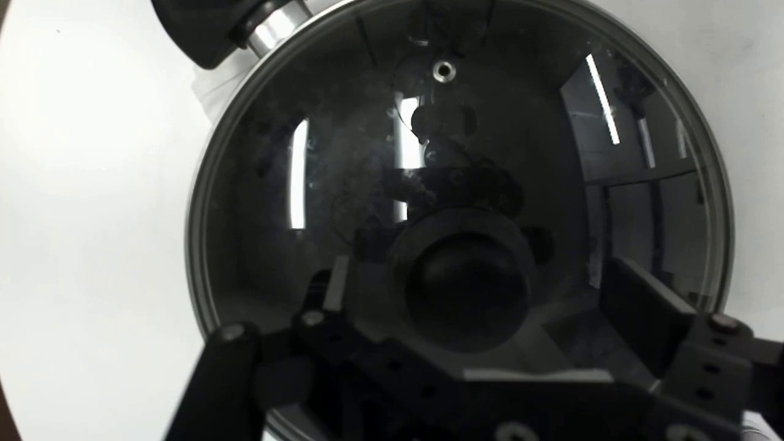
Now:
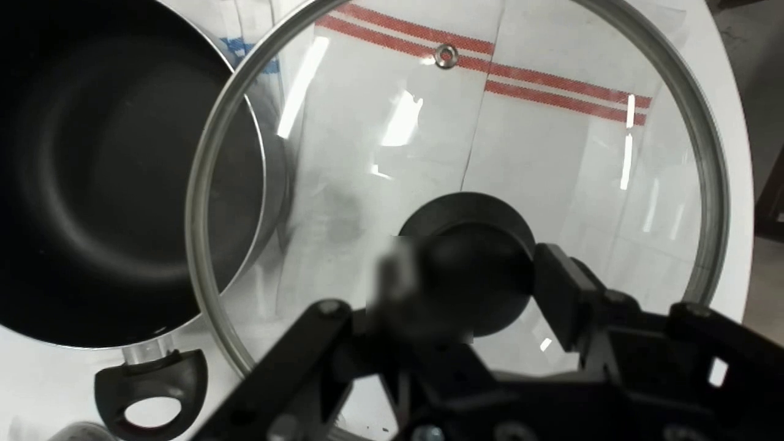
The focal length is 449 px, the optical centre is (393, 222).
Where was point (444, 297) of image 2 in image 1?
moved
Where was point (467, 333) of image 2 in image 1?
on the gripper
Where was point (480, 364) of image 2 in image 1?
on the gripper
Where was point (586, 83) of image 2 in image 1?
out of view
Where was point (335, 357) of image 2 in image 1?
on the gripper
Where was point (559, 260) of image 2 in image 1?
on the gripper
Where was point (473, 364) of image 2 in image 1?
on the gripper
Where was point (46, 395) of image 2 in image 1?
out of view
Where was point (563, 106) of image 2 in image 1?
out of view
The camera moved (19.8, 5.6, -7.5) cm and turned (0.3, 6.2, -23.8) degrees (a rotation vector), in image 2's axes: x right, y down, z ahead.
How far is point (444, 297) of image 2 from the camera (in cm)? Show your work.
In image 1: it moved, so can't triangulate
Depth ≈ 16.4 cm
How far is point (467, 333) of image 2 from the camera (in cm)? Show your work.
In image 1: it moves with the camera, so can't triangulate
Depth ≈ 16.2 cm
